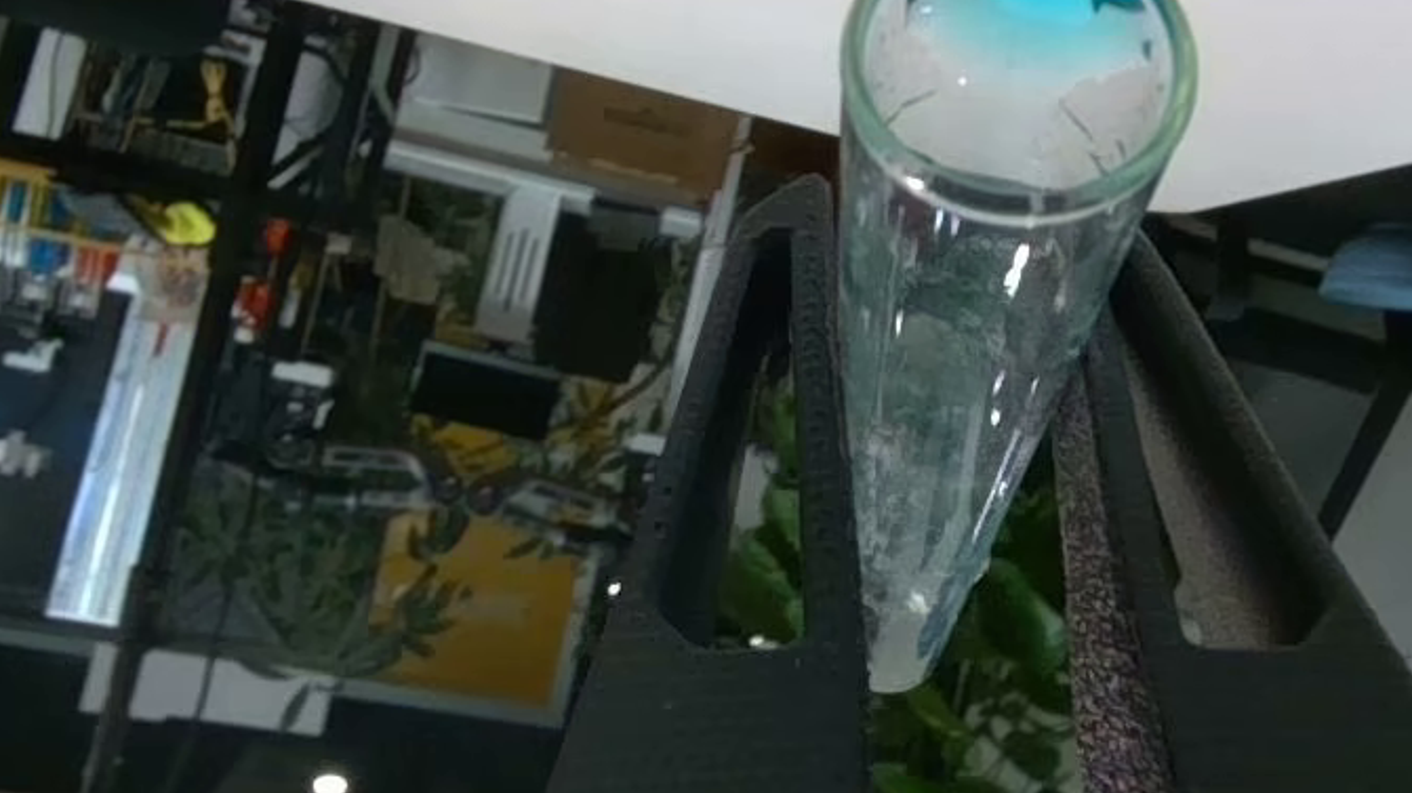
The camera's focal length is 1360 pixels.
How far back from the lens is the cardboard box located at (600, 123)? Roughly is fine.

95 in

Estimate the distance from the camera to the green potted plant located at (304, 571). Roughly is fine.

142 in

